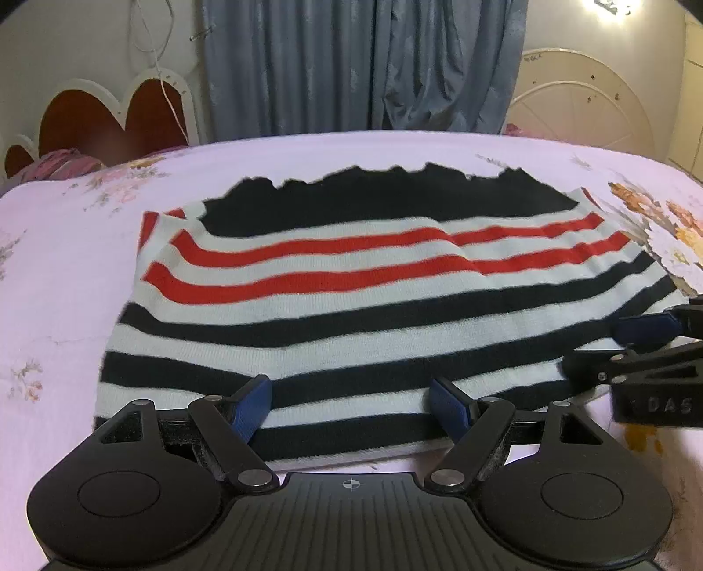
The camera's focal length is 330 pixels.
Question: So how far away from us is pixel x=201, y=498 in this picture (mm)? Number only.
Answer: 51

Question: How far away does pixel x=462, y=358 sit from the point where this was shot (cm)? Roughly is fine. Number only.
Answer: 16

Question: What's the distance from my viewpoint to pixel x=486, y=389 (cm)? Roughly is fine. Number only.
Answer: 15

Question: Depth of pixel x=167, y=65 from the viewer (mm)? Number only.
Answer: 1026

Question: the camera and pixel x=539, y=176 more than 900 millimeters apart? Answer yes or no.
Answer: No.

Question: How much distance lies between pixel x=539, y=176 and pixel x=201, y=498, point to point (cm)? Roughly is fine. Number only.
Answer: 49

